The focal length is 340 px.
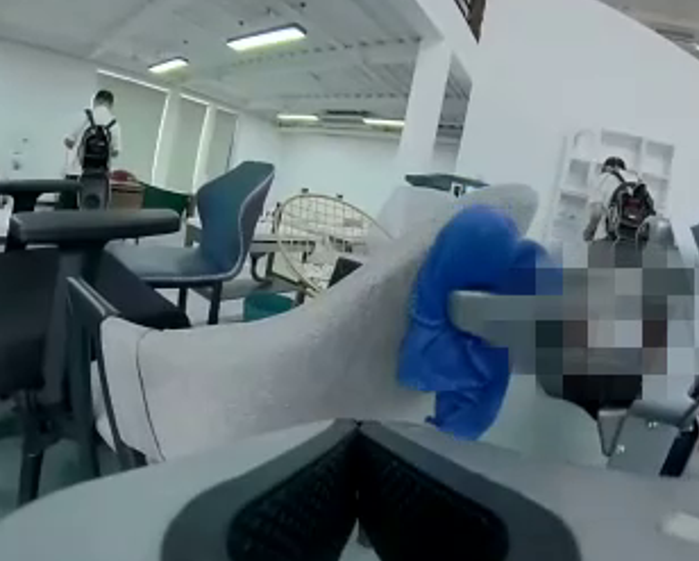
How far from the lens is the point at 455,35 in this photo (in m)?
2.702

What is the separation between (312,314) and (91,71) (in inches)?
266.88

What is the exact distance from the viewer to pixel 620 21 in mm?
2409

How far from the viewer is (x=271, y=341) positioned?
0.210 metres

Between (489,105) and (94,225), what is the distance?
3837 millimetres

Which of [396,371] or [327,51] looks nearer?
[396,371]

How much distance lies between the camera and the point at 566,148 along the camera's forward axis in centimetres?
279.4

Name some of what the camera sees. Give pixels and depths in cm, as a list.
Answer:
- cloth (436,303): 20.5 cm

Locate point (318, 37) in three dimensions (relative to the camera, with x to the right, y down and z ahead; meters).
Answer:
(-0.363, -2.885, 3.511)

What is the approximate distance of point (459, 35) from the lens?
2784 mm

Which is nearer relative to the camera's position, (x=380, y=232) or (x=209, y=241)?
(x=209, y=241)

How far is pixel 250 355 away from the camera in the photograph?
0.209 metres

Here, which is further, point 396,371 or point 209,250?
point 209,250

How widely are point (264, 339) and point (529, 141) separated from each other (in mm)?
3658

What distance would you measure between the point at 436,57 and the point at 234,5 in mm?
2204

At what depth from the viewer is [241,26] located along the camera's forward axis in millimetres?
3359

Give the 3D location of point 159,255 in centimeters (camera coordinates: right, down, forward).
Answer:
(-68.2, -8.4, 114.0)

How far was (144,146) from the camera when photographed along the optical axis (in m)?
5.219
